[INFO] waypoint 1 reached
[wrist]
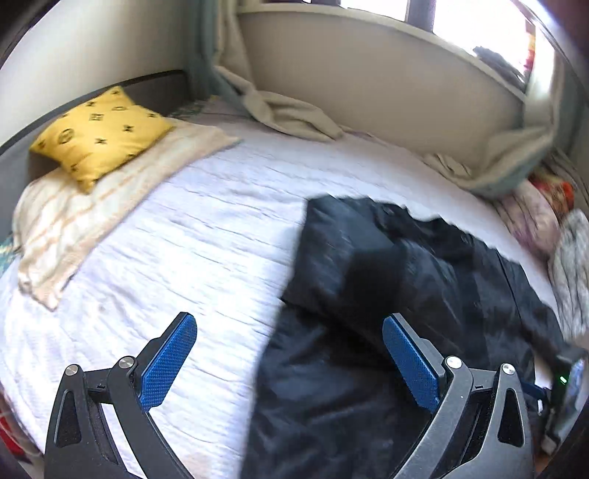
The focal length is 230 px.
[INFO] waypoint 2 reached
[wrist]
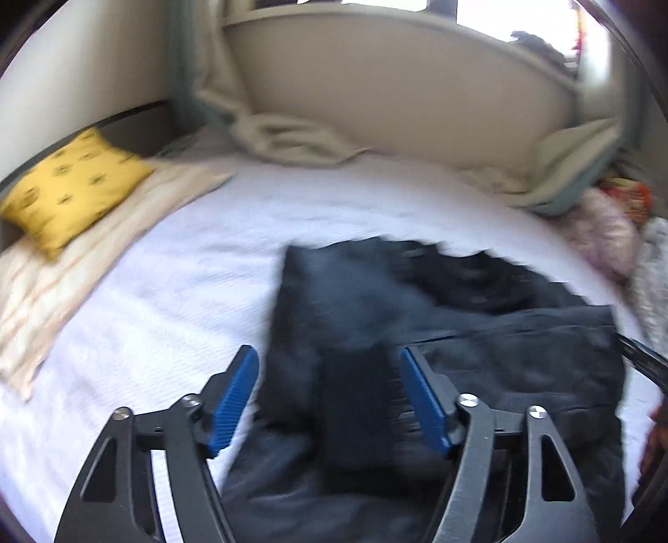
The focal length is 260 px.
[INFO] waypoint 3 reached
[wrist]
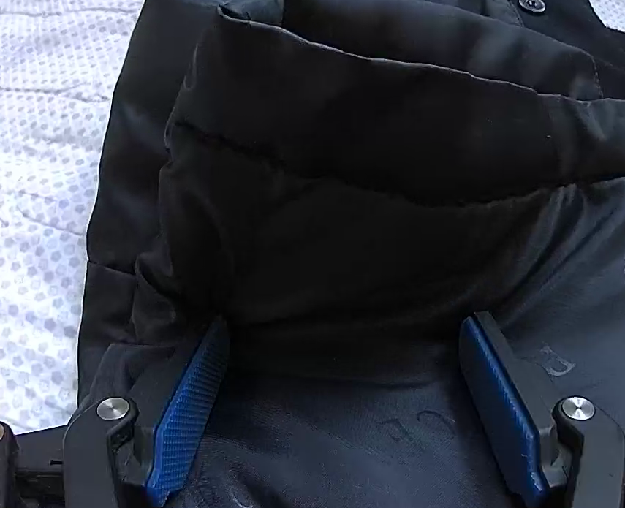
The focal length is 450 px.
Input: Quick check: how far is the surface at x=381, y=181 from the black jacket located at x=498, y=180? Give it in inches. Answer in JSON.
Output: {"value_in": 1.1}
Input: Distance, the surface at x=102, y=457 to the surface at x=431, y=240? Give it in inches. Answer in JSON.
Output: {"value_in": 3.2}
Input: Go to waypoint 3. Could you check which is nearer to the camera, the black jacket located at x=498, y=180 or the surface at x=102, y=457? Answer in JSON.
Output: {"value": "surface at x=102, y=457"}
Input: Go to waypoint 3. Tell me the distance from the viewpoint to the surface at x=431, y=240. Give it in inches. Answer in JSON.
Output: {"value_in": 3.9}
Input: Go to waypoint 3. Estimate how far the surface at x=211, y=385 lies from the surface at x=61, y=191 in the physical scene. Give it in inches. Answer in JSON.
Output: {"value_in": 4.3}
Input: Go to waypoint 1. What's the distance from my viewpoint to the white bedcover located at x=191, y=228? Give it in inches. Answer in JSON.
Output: {"value_in": 14.0}
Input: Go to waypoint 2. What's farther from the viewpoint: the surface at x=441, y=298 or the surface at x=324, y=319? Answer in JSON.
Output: {"value": "surface at x=441, y=298"}
